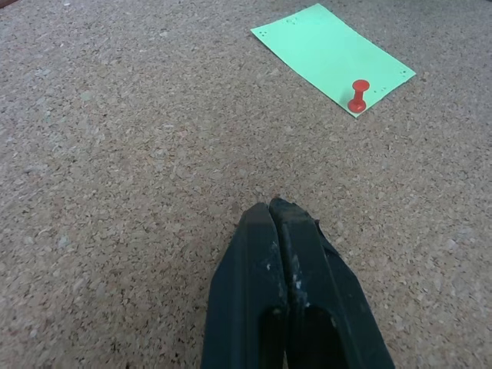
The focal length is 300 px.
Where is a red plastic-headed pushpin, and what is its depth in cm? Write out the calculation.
Pixel: (357, 95)
Endpoints: (355, 113), (360, 79)
Size in the image = √((360 − 355)² + (113 − 79)²) = 34 px
True size ≈ 1.5 cm
Distance = focal length × true size ÷ size in the image = 300 × 1.5 ÷ 34 = 13.2 cm
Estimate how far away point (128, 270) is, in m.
0.094
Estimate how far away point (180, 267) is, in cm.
9.5
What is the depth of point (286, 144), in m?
0.123
